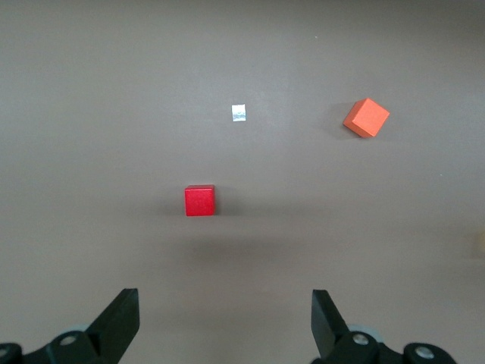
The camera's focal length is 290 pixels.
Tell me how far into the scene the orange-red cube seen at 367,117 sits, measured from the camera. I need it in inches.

19.8 inches

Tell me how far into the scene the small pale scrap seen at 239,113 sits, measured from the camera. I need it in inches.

21.5 inches

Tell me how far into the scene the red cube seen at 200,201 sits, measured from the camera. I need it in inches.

20.4 inches

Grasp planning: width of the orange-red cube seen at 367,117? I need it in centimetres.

6.1 centimetres

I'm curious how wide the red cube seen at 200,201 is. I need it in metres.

0.054 metres

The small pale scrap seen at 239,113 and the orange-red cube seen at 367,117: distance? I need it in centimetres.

22.5 centimetres

